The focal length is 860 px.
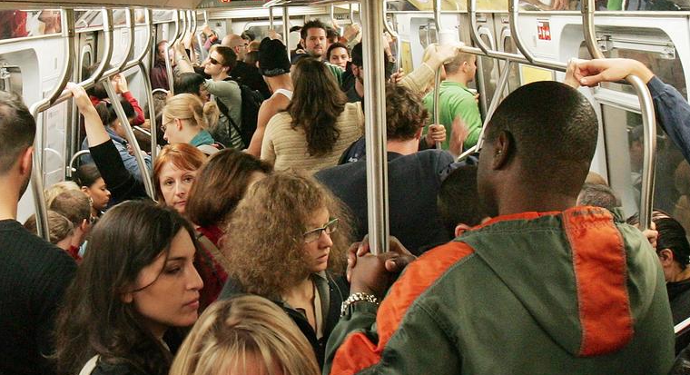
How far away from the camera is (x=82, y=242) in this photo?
13.1ft

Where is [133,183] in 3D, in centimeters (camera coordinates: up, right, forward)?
(2, -100, 406)

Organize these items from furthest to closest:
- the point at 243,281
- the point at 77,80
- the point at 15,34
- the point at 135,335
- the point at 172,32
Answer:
1. the point at 172,32
2. the point at 15,34
3. the point at 77,80
4. the point at 243,281
5. the point at 135,335

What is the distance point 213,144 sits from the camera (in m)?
5.10

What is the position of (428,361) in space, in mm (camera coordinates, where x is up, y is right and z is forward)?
(-292, 139, 1443)

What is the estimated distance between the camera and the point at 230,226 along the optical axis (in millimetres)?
2620

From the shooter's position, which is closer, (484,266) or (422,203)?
(484,266)

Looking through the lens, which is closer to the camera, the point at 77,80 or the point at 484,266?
the point at 484,266

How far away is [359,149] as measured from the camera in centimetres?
397

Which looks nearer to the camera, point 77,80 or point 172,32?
point 77,80

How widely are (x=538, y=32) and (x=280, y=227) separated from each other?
373 cm

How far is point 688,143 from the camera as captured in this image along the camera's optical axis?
251 cm

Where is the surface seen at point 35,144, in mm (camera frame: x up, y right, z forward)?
(134, -971, 2707)

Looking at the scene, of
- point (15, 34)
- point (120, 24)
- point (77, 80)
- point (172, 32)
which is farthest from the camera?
point (172, 32)

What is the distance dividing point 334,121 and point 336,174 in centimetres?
112

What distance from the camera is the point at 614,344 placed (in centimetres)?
151

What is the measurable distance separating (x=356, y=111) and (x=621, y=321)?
305 cm

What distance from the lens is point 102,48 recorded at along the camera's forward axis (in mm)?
8883

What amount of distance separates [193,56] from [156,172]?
849 centimetres

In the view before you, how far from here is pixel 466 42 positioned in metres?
7.89

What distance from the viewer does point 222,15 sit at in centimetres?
1394

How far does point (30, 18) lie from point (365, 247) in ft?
16.8

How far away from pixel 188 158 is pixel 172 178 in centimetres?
12
